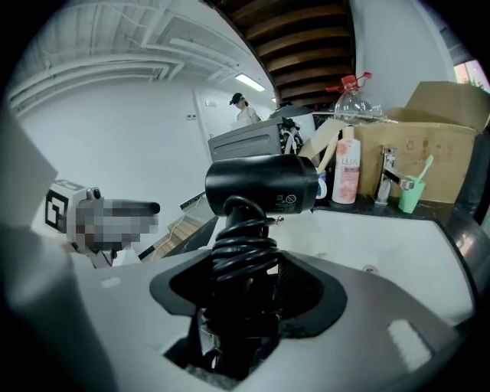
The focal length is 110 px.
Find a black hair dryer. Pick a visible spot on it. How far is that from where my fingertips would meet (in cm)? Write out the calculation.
Where the fingertips would meet: at (239, 249), depth ~ 10.7 cm
Black hair dryer: at (260, 184), depth ~ 9.6 cm
Forward = object depth - fingertip depth = 9.6 - 10.7 = -1.1 cm
Right of the fingertips ~ 1.9 cm
Down from the fingertips ~ -6.2 cm
Total distance = sqrt(forward**2 + right**2 + down**2) = sqrt((-1.1)**2 + 1.9**2 + (-6.2)**2) = 6.6 cm
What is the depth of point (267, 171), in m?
0.10
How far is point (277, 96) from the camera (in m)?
1.57
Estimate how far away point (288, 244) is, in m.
0.21
